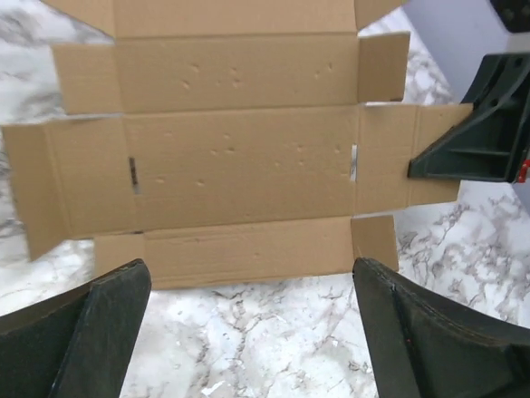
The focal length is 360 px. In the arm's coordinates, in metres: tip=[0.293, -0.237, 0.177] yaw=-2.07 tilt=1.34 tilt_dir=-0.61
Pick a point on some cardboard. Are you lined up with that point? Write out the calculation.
Cardboard: at (238, 165)
Where the gripper would land, going straight down: (170, 326)
Error right in the image ≈ 0.026 m
Error up in the image ≈ 0.112 m
Image right, in the arm's axes = (cos(yaw), sin(yaw)) = (cos(-2.07), sin(-2.07)) = (-0.479, -0.878)
Image up, in the arm's axes = (-sin(yaw), cos(yaw)) = (0.878, -0.479)
Move = error right × image right + error up × image up = 0.026 × (-0.479, -0.878) + 0.112 × (0.878, -0.479) = (0.086, -0.076) m
New position = tip + move = (0.293, -0.237) + (0.086, -0.076) = (0.379, -0.313) m
Distance to move = √(0.086² + (-0.076)²) = 0.115 m
Lined up (within 0.02 m)? 0.115 ≥ 0.02, so no
